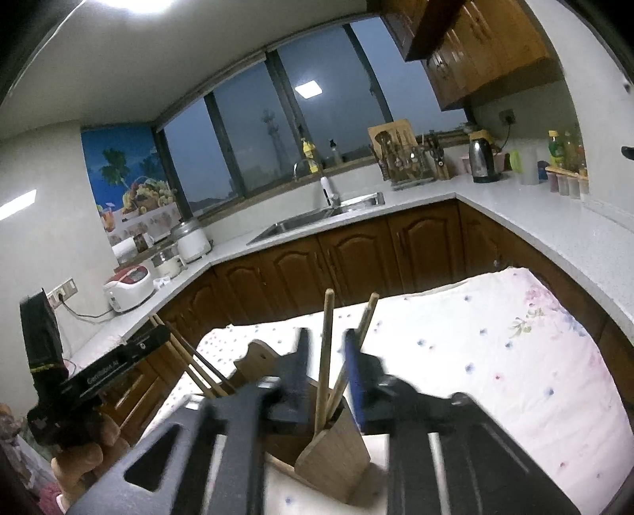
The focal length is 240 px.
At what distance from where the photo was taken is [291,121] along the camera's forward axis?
5.331 feet

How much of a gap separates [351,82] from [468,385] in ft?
6.45

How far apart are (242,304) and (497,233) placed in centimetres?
142.6

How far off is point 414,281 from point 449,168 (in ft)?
2.73

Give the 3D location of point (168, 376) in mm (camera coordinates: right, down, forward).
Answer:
(-746, 510, 938)

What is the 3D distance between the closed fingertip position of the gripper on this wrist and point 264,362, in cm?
10.0

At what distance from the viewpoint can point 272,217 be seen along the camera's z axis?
1803 millimetres

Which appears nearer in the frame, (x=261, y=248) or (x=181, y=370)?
(x=181, y=370)

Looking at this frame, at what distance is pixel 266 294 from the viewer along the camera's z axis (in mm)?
1435

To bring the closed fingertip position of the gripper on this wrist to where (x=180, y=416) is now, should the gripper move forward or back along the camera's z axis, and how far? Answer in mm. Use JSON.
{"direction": "back", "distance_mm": 67}

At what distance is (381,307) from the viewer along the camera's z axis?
473 millimetres

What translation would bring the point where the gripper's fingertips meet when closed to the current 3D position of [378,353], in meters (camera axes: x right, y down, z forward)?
(0.091, 0.098, 0.247)

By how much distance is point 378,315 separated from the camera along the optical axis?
0.46 m

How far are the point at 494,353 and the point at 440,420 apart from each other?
30.8 cm

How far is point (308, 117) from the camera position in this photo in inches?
62.96

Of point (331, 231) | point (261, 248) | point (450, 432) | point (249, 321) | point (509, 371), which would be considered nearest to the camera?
point (450, 432)

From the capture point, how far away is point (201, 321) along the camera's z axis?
4.101ft

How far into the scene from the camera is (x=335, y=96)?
149.6 cm

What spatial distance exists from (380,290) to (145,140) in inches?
96.46

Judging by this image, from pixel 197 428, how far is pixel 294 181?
1.75 m

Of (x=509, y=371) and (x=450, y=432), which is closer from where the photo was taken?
(x=450, y=432)

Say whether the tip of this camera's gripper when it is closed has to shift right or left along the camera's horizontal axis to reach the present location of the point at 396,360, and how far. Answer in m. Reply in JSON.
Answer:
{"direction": "right", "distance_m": 0.115}

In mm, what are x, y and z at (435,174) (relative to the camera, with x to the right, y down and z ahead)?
(723, -615, 1346)

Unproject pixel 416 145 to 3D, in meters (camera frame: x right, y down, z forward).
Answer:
(0.586, -0.782, 1.284)

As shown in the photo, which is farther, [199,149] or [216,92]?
[199,149]

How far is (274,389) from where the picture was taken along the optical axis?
82 mm

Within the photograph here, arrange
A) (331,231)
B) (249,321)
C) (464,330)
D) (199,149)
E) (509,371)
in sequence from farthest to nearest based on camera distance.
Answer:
(199,149)
(249,321)
(331,231)
(464,330)
(509,371)
